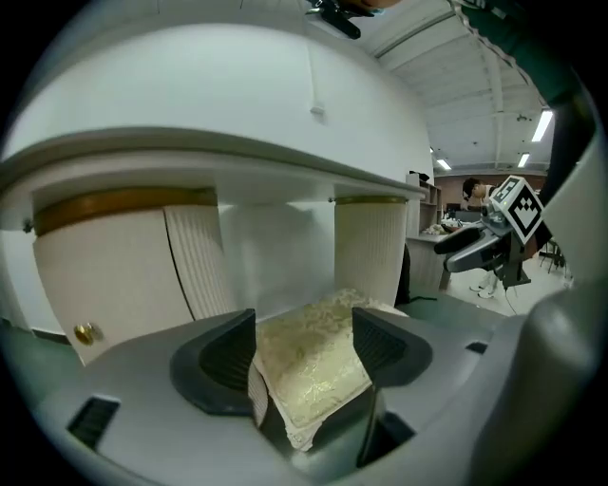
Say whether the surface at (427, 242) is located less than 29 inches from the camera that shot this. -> No.
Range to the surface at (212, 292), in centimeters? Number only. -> 21.4
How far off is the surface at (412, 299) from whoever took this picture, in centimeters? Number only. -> 93.0
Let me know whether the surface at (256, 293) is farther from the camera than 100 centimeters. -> No.
